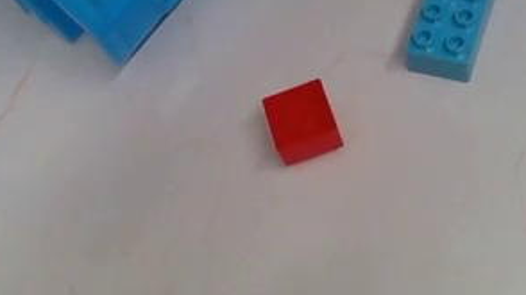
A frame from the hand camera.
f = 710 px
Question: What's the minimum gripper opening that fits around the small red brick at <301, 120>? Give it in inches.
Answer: 1.3 inches

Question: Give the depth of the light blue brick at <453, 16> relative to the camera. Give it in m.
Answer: 0.351 meters

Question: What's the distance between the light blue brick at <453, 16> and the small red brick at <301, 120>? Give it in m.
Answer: 0.093 meters

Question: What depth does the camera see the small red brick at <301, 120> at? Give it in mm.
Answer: 345 millimeters

